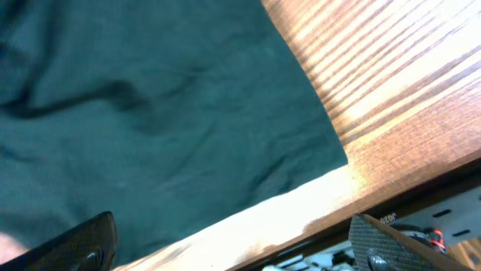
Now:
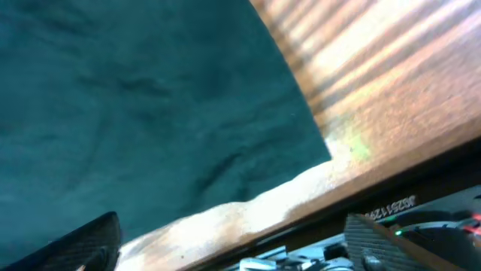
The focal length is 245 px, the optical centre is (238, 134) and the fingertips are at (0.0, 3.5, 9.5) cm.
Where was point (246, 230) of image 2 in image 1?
[270, 242]
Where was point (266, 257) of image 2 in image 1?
[285, 266]
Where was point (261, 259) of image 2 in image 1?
[281, 268]
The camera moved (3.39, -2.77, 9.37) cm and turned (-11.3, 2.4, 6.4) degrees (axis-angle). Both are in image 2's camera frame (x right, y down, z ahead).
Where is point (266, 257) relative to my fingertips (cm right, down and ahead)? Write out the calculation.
In image 1: (285, 266)
Lens distortion: small
Without the rotation = (285, 266) rotated by (11.3, -2.4, -6.4) degrees = (282, 203)
Shift in y = 203 - 257 = -54 px
Pixels from centre = 203 - 134 = 69 px
Depth = (focal length * move down - pixels from centre * move ahead) / shift = (245 * (-2.77) - 69 * 9.37) / (-54) = (-678.65 - 646.53) / (-54) = -1325.18 / (-54) = 24.5 cm
Right of the camera ~ 2.9 cm
Down from the camera ~ 12.4 cm
Offset = (right, down, depth) - fingertips = (2.9, 12.4, 24.5) - (0.0, 3.5, 9.5) = (2.9, 8.9, 15.0) cm
If I closed now, would that point be between the fingertips? no
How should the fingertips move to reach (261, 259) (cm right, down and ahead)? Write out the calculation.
In image 1: (281, 268)
Lens distortion: small
Without the rotation = (281, 268) rotated by (11.3, -2.4, -6.4) degrees = (278, 206)
Shift in y = 206 - 259 = -53 px
Pixels from centre = 206 - 134 = 72 px
Depth = (focal length * move down - pixels from centre * move ahead) / shift = (245 * (-2.77) - 72 * 9.37) / (-53) = (-678.65 - 674.64) / (-53) = -1353.29 / (-53) = 25.5 cm
Right of the camera = (x - centre x) * depth / focal length = (261 - 238) * 25.5 / 245 = 2.4 cm
Down from the camera = (y - centre y) * depth / focal length = (259 - 134) * 25.5 / 245 = 13.0 cm
Offset = (right, down, depth) - fingertips = (2.4, 13.0, 25.5) - (0.0, 3.5, 9.5) = (2.4, 9.5, 16.0) cm
If I closed now, would that point be between the fingertips? no
